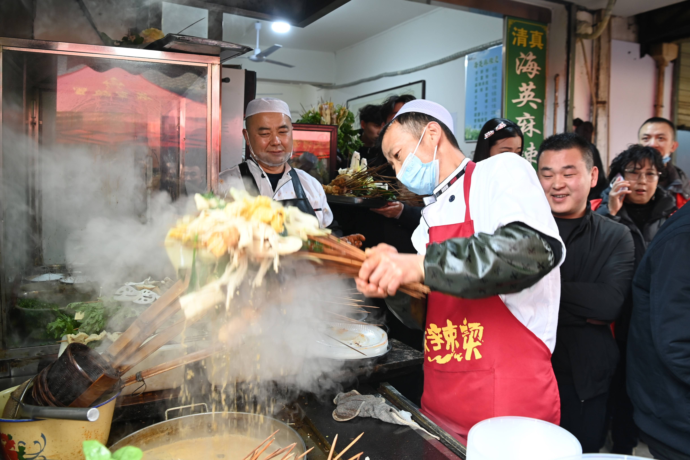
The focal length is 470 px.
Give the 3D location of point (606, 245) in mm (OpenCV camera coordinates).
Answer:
(1437, 87, 2555)

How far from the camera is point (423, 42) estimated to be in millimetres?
7551

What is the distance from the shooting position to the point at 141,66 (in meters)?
2.40

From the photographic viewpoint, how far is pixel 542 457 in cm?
132

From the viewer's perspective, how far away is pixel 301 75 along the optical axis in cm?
998

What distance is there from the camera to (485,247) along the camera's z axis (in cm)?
144

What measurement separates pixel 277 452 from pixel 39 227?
6.15ft

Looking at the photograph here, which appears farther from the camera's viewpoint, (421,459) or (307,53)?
(307,53)

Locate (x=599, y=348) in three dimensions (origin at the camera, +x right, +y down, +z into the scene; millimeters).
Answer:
(1336, 625, 2449)

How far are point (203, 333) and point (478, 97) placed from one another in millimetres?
5272

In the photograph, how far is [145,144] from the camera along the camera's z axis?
252cm

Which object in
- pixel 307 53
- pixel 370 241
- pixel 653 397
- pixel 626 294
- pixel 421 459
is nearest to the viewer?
pixel 421 459

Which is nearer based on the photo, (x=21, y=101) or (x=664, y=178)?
(x=21, y=101)

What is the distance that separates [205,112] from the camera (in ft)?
8.26

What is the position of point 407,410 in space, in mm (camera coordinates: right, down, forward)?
(256, 736, 1901)

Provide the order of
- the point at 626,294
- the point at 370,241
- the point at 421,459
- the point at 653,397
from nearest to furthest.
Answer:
the point at 421,459 < the point at 653,397 < the point at 626,294 < the point at 370,241

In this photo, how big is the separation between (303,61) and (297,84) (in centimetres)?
58

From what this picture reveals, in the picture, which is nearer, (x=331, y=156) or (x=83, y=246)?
(x=83, y=246)

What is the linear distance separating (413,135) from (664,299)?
4.03ft

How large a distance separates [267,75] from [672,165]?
794cm

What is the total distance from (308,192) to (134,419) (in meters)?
2.13

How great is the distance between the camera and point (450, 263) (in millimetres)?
1449

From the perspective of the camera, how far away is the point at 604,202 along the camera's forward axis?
3.66m
